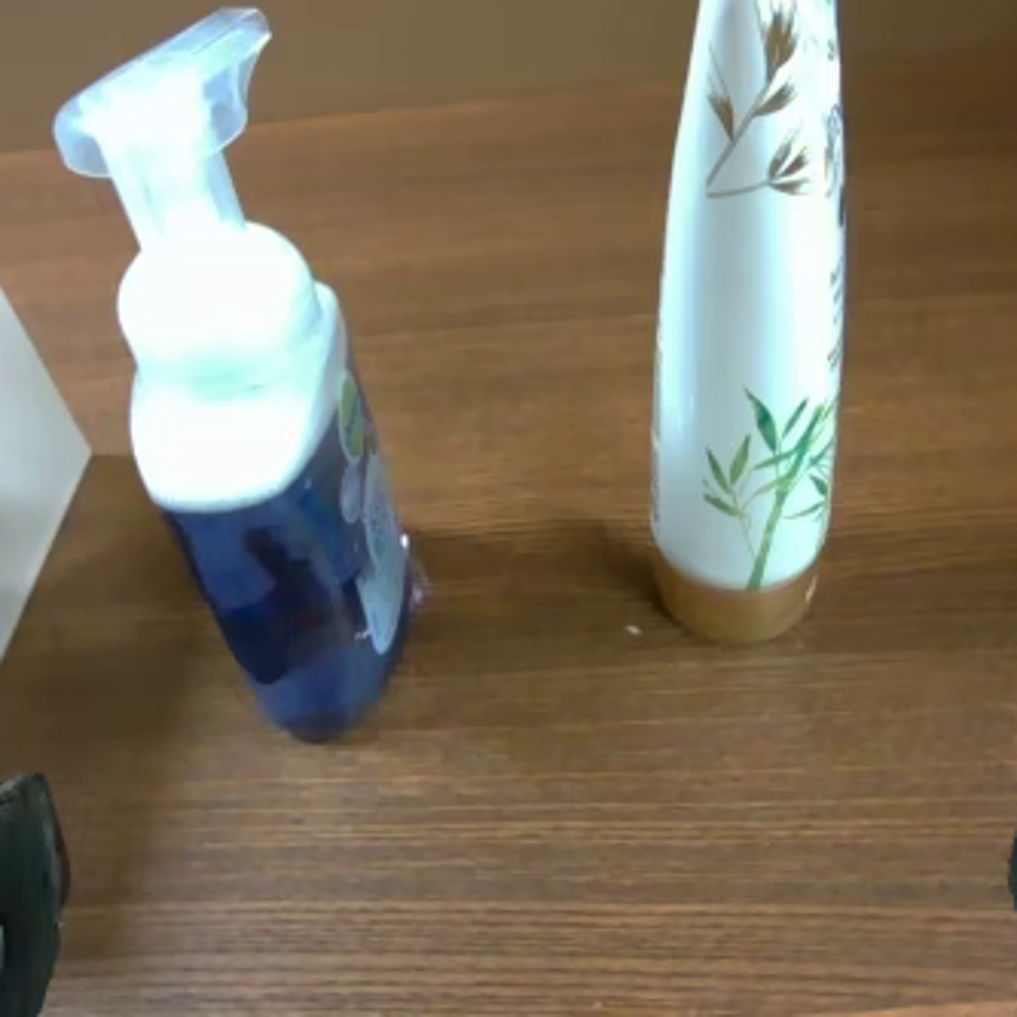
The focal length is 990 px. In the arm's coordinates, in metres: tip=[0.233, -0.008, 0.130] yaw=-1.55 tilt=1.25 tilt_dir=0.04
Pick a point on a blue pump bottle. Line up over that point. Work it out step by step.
Blue pump bottle: at (273, 468)
Going straight down, the gripper lands: below the image
Offset right in the image ≈ -0.067 m
Offset up in the image ≈ 0.109 m
Image right, in the arm's axes = (cos(yaw), sin(yaw)) = (cos(-1.55), sin(-1.55)) = (0.021, -1.000)
Image up, in the arm's axes = (-sin(yaw), cos(yaw)) = (1.000, 0.021)
Move = offset right × image right + offset up × image up = -0.067 × (0.021, -1.000) + 0.109 × (1.000, 0.021) = (0.108, 0.069) m
Target = tip + move = (0.233, -0.008) + (0.108, 0.069) = (0.341, 0.061) m
Distance to move = √(0.108² + 0.069²) = 0.128 m
Lined up before moving (within 0.02 m)? 0.128 ≥ 0.02, so no
